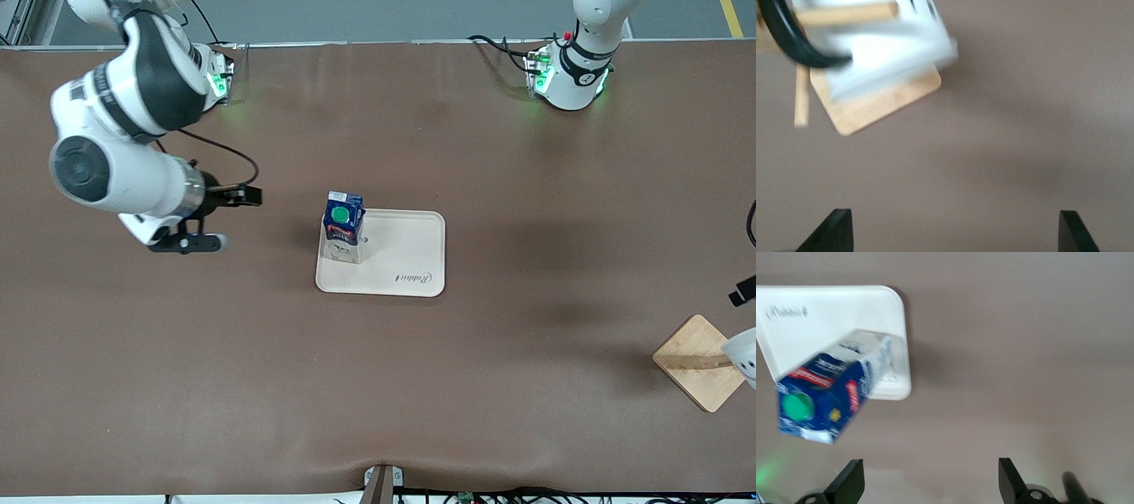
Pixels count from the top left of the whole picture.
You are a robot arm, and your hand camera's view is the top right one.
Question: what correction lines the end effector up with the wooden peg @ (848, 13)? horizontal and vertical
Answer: 5.4 cm to the left, 10.2 cm up

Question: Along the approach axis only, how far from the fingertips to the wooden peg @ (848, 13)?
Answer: roughly 2.0 cm

